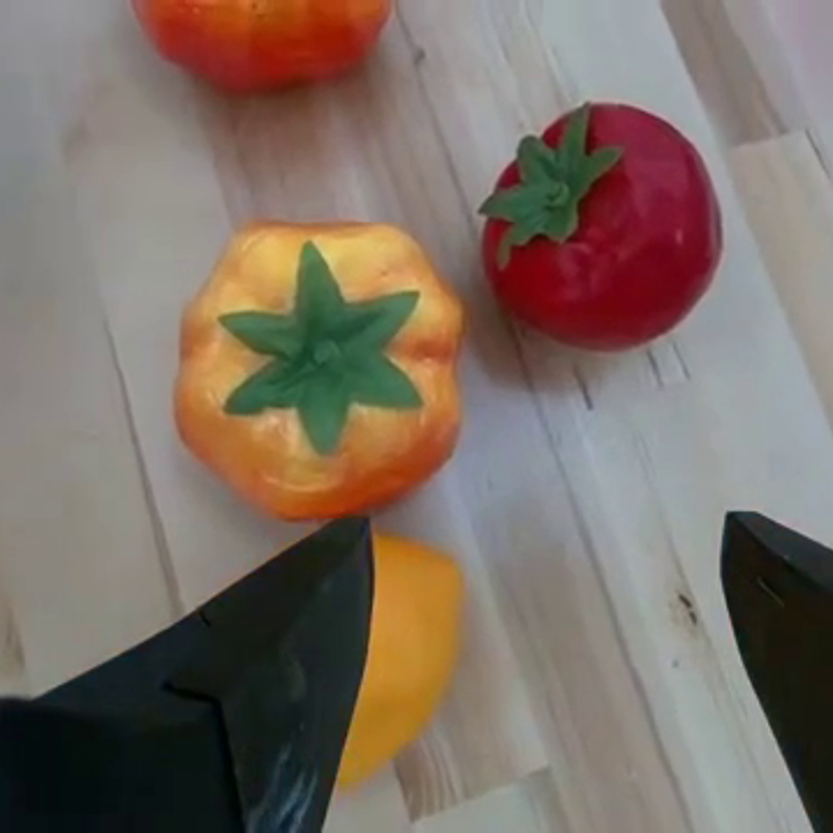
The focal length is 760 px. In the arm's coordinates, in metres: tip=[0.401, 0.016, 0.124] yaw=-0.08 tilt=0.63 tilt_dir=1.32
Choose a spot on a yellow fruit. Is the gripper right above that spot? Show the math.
Yellow fruit: at (419, 581)
Going straight down, the gripper lands at: (463, 594)
Error right in the image ≈ -0.015 m
Error up in the image ≈ 0.001 m
Image right, in the arm's axes = (cos(yaw), sin(yaw)) = (cos(-0.08), sin(-0.08)) = (0.997, -0.080)
Image up, in the arm's axes = (-sin(yaw), cos(yaw)) = (0.080, 0.997)
Move = error right × image right + error up × image up = -0.015 × (0.997, -0.080) + 0.001 × (0.080, 0.997) = (-0.015, 0.002) m
Goal = tip + move = (0.401, 0.016) + (-0.015, 0.002) = (0.386, 0.018) m
Length of the move = √((-0.015)² + 0.002²) = 0.015 m
Lined up (within 0.02 m)? 0.015 < 0.02, so yes
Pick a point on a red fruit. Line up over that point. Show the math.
Red fruit: at (600, 241)
Going straight down, the gripper lands at: (463, 594)
Error right in the image ≈ 0.028 m
Error up in the image ≈ 0.088 m
Image right, in the arm's axes = (cos(yaw), sin(yaw)) = (cos(-0.08), sin(-0.08)) = (0.997, -0.080)
Image up, in the arm's axes = (-sin(yaw), cos(yaw)) = (0.080, 0.997)
Move = error right × image right + error up × image up = 0.028 × (0.997, -0.080) + 0.088 × (0.080, 0.997) = (0.035, 0.085) m
Goal = tip + move = (0.401, 0.016) + (0.035, 0.085) = (0.436, 0.101) m
Length of the move = √(0.035² + 0.085²) = 0.092 m
Already lined up (within 0.02 m)? 0.092 ≥ 0.02, so no
